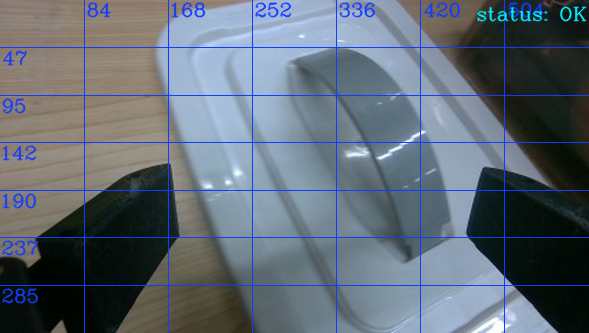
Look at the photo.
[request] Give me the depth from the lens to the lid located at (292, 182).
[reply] 0.158 m.
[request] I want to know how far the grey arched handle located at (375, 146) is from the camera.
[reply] 0.119 m.
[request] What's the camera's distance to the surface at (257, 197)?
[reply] 0.152 m.
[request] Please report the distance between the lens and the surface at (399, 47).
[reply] 0.209 m.
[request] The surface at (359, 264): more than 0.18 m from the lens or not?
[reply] Nope.
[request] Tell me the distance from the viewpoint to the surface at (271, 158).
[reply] 0.162 m.
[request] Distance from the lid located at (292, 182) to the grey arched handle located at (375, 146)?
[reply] 0.053 m.
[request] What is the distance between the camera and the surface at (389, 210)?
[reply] 0.157 m.
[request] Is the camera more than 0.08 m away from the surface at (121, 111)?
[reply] Yep.
